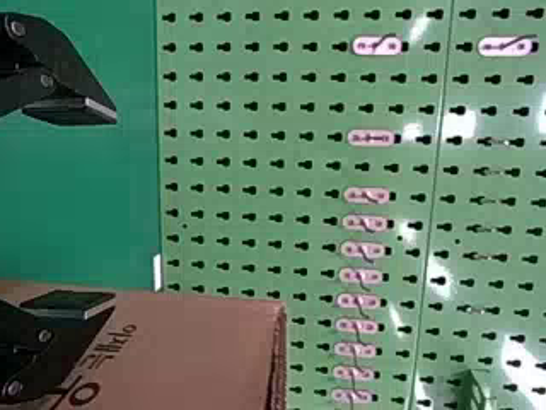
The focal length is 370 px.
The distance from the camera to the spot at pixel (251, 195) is 60.2 cm.
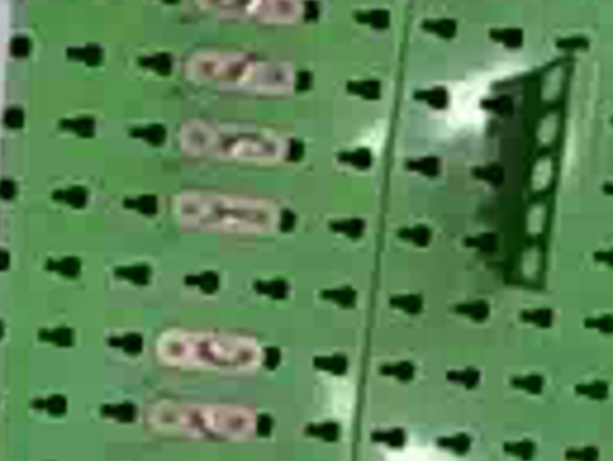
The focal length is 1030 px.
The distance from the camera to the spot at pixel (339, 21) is 67.9 cm.
